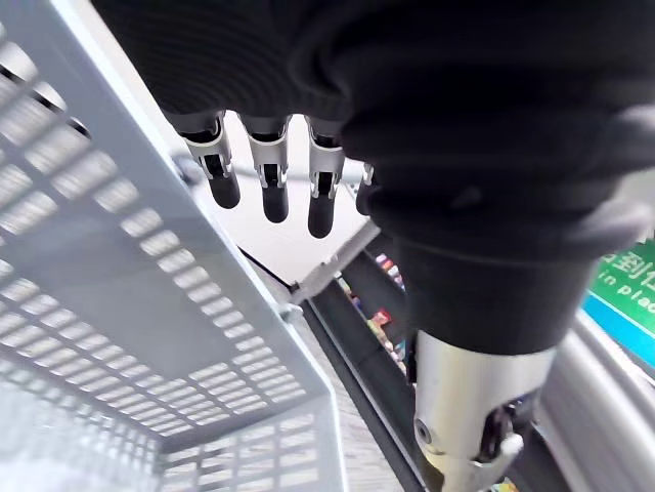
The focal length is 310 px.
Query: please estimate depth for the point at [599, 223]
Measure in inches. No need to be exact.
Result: About 2 in from the camera.
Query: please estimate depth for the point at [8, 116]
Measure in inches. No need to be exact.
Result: About 5 in from the camera.
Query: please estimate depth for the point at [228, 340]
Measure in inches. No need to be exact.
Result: About 10 in from the camera.
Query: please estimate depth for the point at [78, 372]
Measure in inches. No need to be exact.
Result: About 10 in from the camera.
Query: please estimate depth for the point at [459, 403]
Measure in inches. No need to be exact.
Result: About 3 in from the camera.
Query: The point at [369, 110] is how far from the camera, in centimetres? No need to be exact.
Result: Depth: 6 cm.
